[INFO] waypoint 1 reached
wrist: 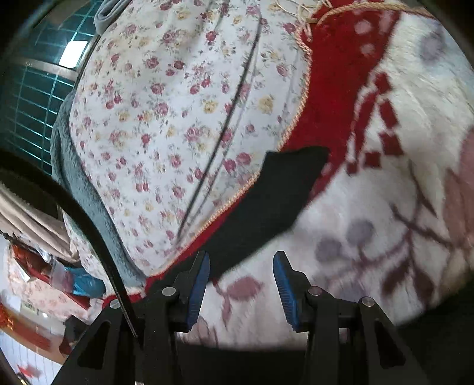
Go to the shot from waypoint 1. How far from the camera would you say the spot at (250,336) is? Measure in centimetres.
Somewhere near 15 cm.
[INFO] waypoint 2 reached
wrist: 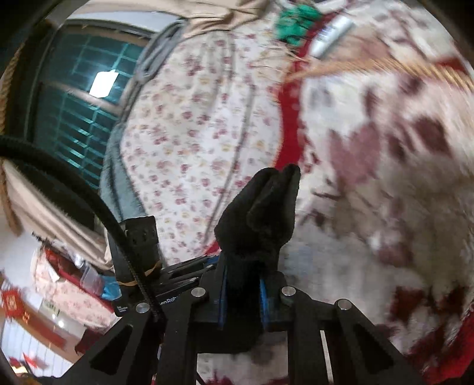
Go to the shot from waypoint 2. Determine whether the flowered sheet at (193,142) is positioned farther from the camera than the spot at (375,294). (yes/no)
yes
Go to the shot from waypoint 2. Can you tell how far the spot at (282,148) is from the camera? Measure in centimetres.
The depth is 41 cm.
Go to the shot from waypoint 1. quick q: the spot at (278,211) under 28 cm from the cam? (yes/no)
yes
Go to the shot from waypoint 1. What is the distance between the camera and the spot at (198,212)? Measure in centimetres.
Its depth is about 37 cm.
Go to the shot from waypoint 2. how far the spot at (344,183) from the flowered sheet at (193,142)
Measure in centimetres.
The distance is about 48 cm.
